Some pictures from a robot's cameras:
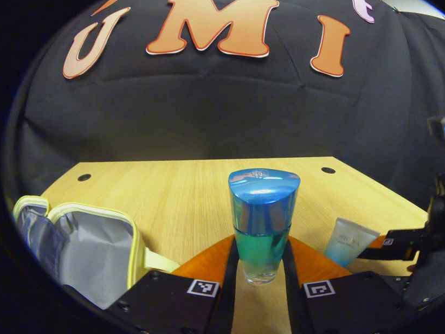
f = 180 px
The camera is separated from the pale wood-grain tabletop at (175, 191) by 45.2 cm.
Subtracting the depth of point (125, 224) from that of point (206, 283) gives -17.0 cm.
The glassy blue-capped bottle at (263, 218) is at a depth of 8.7 cm.
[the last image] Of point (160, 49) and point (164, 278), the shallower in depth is point (164, 278).
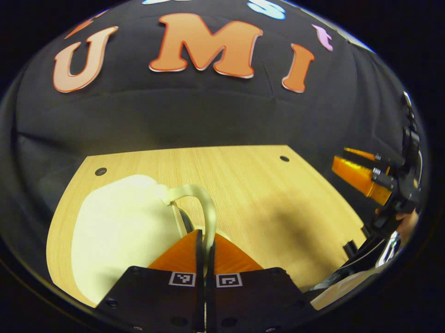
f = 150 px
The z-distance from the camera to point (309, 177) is 60.4 cm.
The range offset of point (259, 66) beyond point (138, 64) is 10.9 cm.
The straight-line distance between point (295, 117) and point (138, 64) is 73.2 cm.
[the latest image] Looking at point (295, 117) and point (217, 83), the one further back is point (295, 117).
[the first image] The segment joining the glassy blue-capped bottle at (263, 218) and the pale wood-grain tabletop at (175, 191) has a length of 39.6 cm.
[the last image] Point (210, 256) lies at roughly 9.3 cm from the camera.
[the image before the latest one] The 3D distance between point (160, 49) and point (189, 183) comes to 47.7 cm.
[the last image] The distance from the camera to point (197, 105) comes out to 51.3 cm.
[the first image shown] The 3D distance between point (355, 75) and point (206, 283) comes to 82.1 cm.
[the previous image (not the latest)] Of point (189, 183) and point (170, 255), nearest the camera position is point (170, 255).
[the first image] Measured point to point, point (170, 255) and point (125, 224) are 9.5 cm apart.
